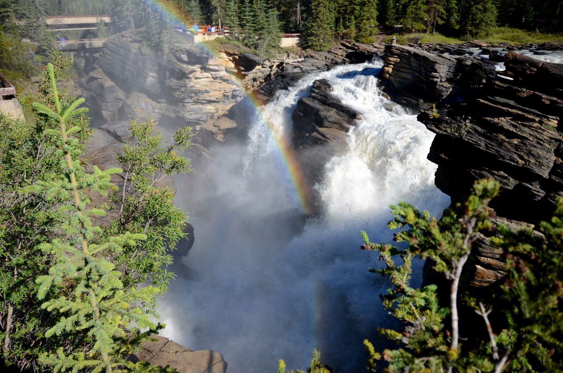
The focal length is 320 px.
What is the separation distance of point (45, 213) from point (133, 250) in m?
2.37

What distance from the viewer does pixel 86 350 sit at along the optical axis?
811cm

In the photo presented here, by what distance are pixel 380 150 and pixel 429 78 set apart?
8695 mm

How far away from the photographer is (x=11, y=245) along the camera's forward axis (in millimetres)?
8094

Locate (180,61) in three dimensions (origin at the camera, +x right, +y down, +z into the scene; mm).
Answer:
(-11390, -14073, 36625)

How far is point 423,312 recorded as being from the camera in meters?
5.31

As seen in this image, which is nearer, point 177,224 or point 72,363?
point 72,363

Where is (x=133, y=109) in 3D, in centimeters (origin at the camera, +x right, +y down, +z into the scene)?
(-1749, -909, 3847)

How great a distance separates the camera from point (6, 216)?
7.88 m

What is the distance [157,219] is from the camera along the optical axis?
9.88 m

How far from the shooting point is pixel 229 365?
47.9 ft

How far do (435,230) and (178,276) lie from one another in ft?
60.6

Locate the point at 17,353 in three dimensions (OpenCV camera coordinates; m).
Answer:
(-5.87, 3.71, 7.21)

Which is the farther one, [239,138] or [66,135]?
[239,138]

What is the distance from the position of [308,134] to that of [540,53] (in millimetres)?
20467

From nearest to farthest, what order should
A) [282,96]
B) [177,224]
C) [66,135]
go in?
[66,135], [177,224], [282,96]

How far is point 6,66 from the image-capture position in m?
34.2

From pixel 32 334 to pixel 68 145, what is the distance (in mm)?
5769

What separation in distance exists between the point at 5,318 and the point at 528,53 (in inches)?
1490

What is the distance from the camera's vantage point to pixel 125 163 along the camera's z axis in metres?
10.4

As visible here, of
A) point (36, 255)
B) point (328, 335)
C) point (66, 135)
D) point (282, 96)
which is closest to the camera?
point (66, 135)

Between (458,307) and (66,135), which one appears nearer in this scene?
(66,135)

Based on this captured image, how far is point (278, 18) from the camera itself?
5341 cm
